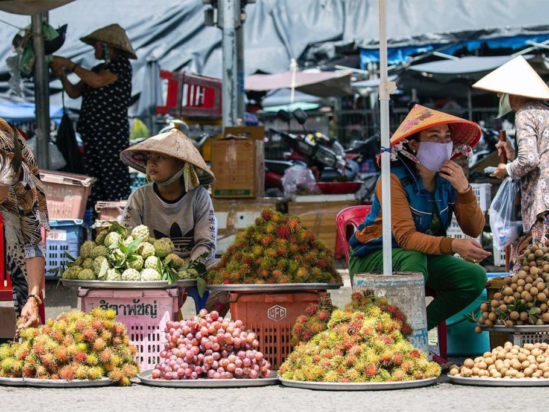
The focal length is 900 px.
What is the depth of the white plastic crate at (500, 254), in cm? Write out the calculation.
Edges: (495, 245), (494, 266)
Actual span ~ 20.2 cm
Span in the image = sqrt((495 - 494)**2 + (266 - 245)**2) = 21 px
Distance = focal length * actual span / span in the image = 900 * 20.2 / 21 = 865.7 cm
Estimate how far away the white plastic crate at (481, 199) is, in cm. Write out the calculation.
Edges: (484, 183), (485, 213)
Actual span ~ 28.2 cm
Span in the image = sqrt((485 - 484)**2 + (213 - 183)**2) = 30 px
Distance = focal length * actual span / span in the image = 900 * 28.2 / 30 = 846.0 cm
